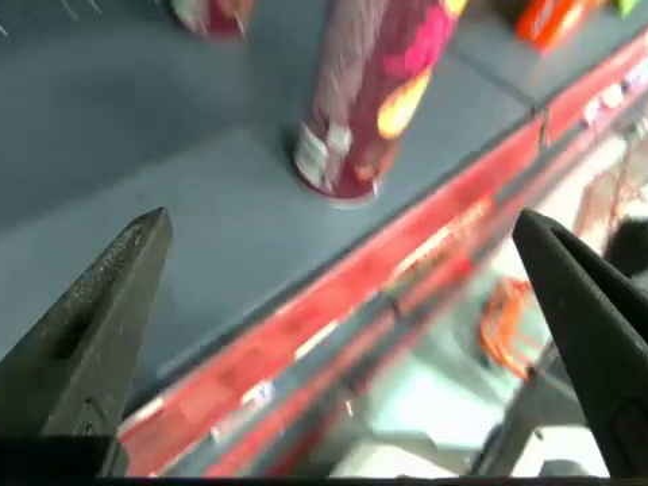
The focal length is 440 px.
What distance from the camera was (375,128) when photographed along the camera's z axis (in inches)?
9.41

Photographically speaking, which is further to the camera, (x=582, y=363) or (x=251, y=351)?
(x=251, y=351)

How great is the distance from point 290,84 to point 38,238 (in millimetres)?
210

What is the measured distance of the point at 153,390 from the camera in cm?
19.2

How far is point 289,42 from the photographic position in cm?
37.6

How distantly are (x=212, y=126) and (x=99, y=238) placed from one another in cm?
10.9

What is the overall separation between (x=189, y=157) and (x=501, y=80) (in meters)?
0.32

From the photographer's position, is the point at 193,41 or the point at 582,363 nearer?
the point at 582,363

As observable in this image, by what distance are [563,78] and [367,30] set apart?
0.37 meters

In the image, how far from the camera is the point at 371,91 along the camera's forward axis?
0.724 feet

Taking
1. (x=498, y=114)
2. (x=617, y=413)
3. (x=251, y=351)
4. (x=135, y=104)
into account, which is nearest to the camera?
(x=617, y=413)

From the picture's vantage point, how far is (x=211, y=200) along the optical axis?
0.26 meters

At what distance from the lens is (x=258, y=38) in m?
0.37

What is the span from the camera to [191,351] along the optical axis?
205 millimetres

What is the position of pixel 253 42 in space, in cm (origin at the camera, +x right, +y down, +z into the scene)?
(-5.8, -16.5, 36.2)

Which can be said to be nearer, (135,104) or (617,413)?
(617,413)

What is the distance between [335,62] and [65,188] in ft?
0.53

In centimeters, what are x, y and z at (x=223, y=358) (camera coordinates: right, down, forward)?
(-4.9, 5.6, 21.3)

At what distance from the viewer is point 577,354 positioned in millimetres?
98

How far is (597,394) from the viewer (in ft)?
0.30

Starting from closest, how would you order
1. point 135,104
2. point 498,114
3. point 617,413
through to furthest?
point 617,413 → point 135,104 → point 498,114

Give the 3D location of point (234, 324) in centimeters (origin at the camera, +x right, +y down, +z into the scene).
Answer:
(-4.5, 4.1, 21.9)

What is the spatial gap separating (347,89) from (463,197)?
0.17 meters
